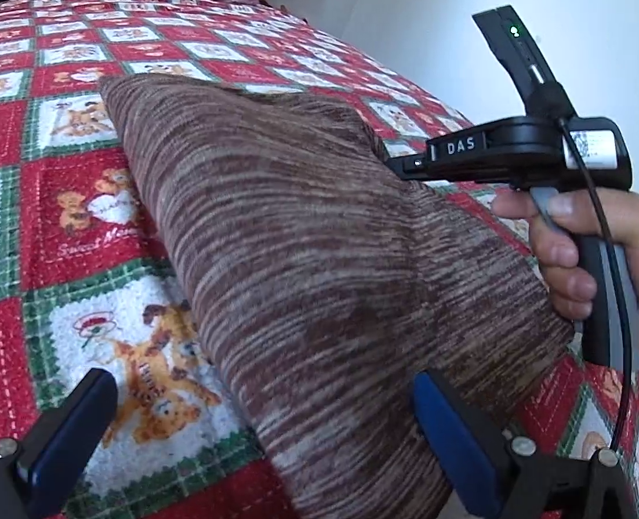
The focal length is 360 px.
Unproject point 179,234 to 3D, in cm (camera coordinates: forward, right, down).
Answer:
(11.8, -4.9, -0.9)

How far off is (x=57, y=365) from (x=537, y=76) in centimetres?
26.0

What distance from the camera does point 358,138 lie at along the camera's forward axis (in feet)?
0.784

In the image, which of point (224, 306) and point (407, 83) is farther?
point (407, 83)

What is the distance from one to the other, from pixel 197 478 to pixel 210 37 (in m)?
0.582

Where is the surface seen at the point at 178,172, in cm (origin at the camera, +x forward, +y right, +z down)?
(12.6, -5.3, -3.4)

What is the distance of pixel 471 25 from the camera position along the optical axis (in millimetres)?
1298

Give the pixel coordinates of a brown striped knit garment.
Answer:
[300,251]

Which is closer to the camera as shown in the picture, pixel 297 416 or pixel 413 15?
pixel 297 416

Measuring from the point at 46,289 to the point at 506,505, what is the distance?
0.536 feet

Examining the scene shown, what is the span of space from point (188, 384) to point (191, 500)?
4.2 centimetres

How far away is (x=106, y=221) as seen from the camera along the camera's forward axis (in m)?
0.147

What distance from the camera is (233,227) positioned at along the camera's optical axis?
11.6 cm

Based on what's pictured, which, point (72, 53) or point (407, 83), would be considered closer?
point (72, 53)

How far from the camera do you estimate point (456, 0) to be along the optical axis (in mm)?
1302

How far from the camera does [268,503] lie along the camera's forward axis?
9.6 centimetres

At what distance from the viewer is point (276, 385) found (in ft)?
0.310

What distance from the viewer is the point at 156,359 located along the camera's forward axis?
0.114m
